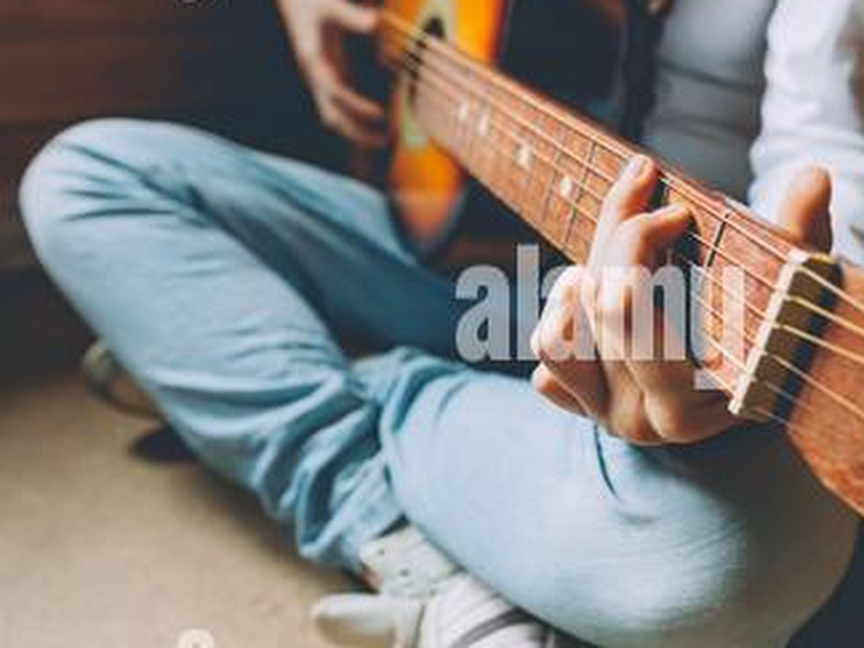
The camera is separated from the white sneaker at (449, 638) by 1.029 meters.
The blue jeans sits 1.095 meters from the camera.
